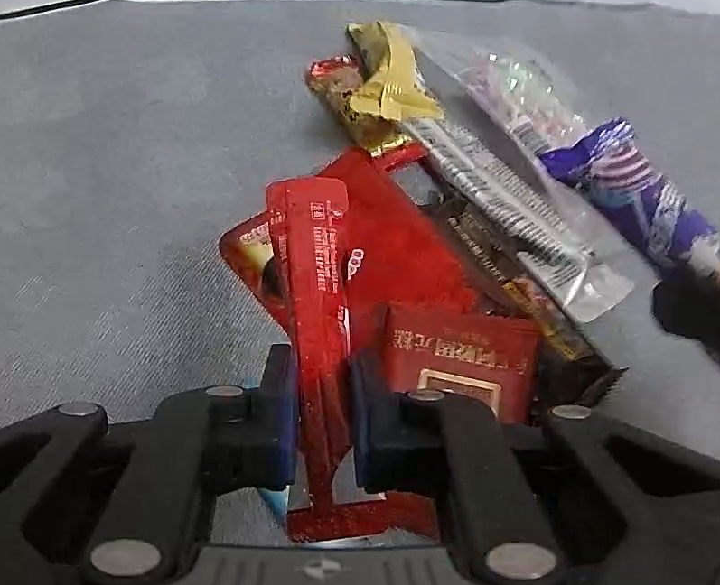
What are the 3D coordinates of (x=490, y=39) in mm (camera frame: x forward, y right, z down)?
(391, 82, -155)

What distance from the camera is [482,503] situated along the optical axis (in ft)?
0.24

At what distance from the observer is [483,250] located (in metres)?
0.27

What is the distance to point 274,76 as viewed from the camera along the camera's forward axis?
316 mm

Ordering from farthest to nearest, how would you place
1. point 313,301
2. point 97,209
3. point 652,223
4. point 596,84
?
point 596,84
point 97,209
point 652,223
point 313,301

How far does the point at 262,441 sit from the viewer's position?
0.328ft

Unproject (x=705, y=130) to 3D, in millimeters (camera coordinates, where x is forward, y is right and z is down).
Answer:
(422, 246, -108)

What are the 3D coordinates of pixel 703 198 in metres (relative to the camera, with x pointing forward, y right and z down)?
(0.372, 0.210, -0.052)

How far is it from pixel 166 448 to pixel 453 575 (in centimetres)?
4.3

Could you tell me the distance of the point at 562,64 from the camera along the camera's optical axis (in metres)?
0.41

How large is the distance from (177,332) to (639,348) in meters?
0.20

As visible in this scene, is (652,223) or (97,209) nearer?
(652,223)

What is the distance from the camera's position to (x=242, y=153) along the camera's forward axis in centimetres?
28.3

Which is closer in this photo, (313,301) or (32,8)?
(313,301)

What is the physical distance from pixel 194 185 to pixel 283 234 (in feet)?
0.37

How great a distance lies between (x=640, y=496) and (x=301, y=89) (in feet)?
0.92

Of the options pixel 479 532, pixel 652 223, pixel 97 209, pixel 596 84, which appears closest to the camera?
pixel 479 532

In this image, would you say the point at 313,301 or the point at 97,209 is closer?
the point at 313,301

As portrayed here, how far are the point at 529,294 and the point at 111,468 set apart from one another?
0.681ft

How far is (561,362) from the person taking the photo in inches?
9.84

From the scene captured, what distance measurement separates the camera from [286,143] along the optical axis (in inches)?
11.62

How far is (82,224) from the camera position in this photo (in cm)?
23.9

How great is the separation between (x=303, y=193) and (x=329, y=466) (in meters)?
0.07
